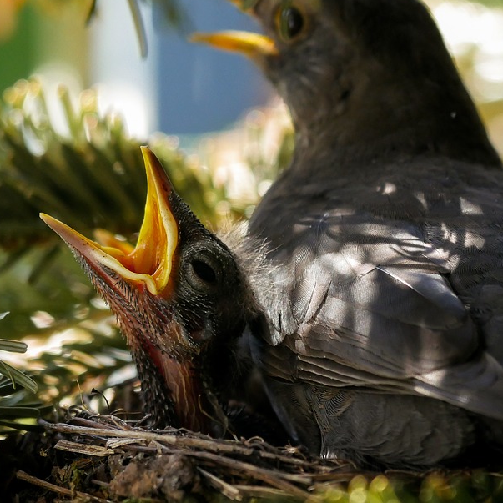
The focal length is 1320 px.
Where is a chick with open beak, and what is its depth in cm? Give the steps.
Location: (173, 304)
Edges: (143, 147), (213, 435)
Span in the image = sqrt((213 - 143)**2 + (435 - 147)**2) = 296 px
Actual span ~ 6.1 cm
Distance from the camera = focal length * actual span / span in the image = 1320 * 6.1 / 296 = 27.2 cm
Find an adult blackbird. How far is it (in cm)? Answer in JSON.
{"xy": [410, 247], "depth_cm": 25.6}
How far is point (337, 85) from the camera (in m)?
0.33
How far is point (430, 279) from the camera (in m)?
0.24
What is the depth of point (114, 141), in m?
0.32
